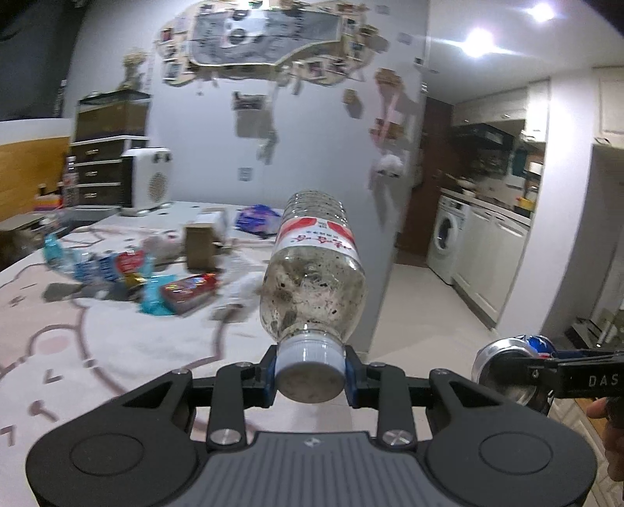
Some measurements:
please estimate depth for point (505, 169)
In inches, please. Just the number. 91.2
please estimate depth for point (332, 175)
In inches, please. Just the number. 43.9
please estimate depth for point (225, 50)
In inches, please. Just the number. 33.9
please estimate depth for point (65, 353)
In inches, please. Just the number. 9.8
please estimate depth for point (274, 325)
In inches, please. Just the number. 5.5
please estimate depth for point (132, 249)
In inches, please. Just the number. 22.5
